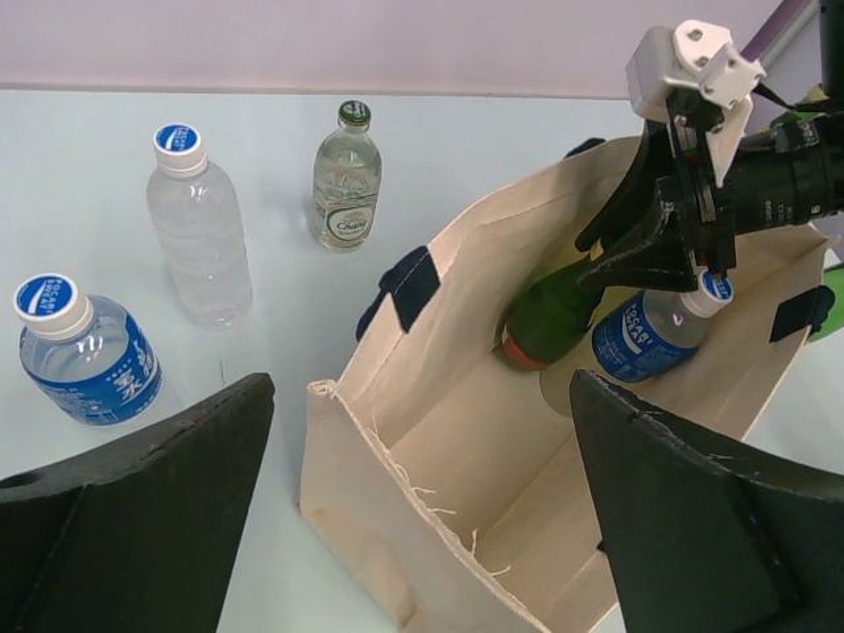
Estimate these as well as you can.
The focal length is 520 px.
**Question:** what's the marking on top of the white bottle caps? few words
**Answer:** Blue circle with white lettering

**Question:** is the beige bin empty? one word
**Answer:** No

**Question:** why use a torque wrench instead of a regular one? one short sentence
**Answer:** It lets you tighten a fastener to a set torque so it isn't too loose or overtightened.

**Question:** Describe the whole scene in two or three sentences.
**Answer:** A beige fabric bin with dark handles sits on a pale tabletop, with a few bottles inside it and others standing to its left. A black robotic hand with a whitish part on top reaches into the bin around a green bottle. Two dark gripper fingers show at the bottom of the frame.

**Question:** How much space is there between your fingertips and the blue-label bottle at (x=646, y=336)?
**Answer:** Distance from the claw tips to the blue-label bottle at (x=646, y=336) is estimated at 29.9 cm.

